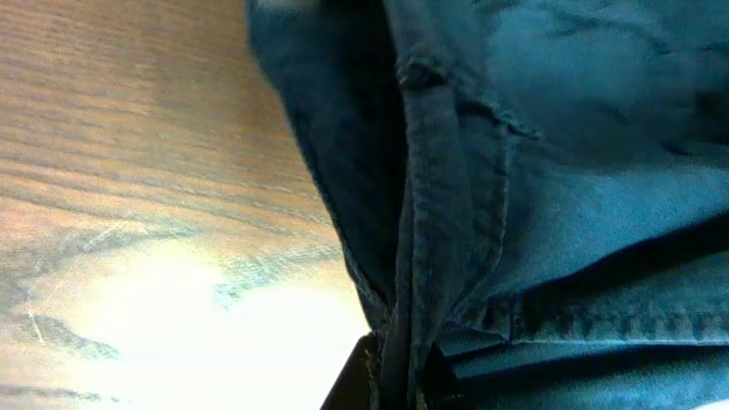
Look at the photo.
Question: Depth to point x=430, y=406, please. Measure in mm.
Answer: 65 mm

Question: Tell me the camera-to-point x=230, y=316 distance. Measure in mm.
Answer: 221 mm

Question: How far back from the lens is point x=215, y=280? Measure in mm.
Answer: 219 mm

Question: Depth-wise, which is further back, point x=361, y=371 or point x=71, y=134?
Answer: point x=71, y=134

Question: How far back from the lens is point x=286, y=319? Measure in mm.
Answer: 227 mm

